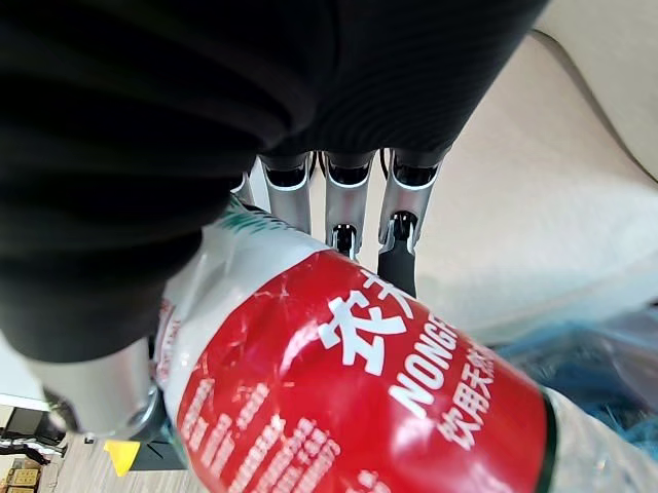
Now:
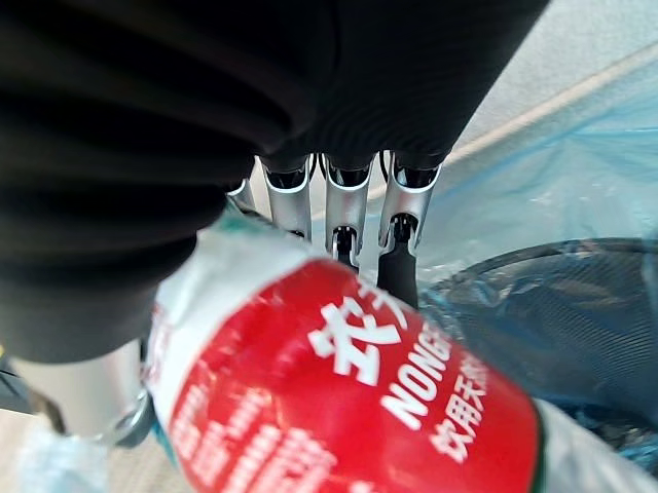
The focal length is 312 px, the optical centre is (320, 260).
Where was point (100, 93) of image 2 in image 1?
on the gripper
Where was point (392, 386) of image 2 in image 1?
moved
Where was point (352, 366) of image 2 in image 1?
moved
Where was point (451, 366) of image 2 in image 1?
on the gripper
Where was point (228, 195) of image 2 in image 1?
on the gripper
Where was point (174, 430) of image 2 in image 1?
on the gripper
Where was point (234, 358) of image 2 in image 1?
moved
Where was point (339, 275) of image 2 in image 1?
on the gripper
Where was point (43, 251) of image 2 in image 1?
on the gripper
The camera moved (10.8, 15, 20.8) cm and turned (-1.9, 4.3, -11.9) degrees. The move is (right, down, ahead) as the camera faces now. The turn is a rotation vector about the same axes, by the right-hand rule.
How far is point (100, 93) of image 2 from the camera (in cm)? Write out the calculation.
Match in image 1: it moves with the camera, so can't triangulate
Depth by eye ≈ 3.9 cm
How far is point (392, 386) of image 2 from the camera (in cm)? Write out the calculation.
Match in image 1: it moved, so can't triangulate
Depth by eye ≈ 7.0 cm
